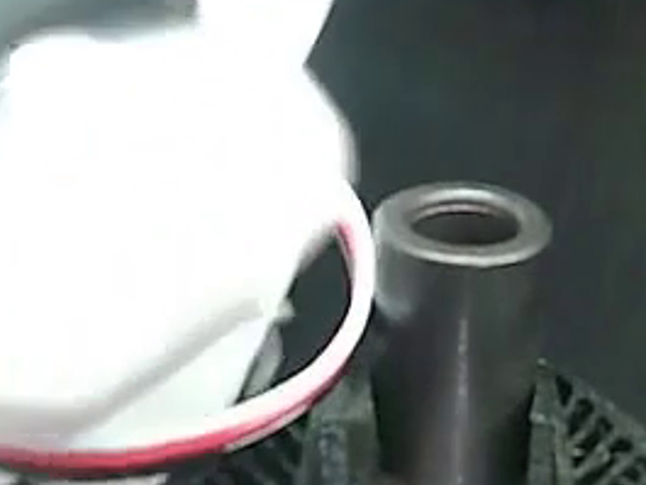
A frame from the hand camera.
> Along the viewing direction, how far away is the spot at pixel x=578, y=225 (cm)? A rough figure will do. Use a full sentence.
The camera is separated from the spot at pixel x=578, y=225 by 23 cm.
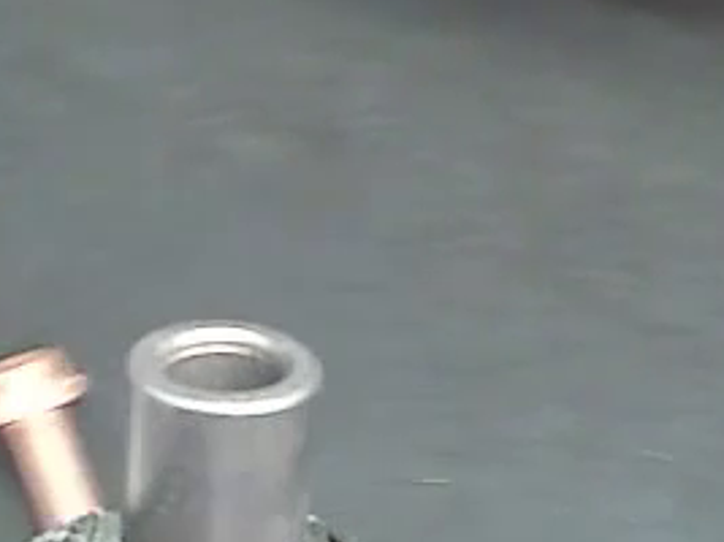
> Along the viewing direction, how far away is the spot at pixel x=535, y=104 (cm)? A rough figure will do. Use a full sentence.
The camera is separated from the spot at pixel x=535, y=104 by 25 cm.
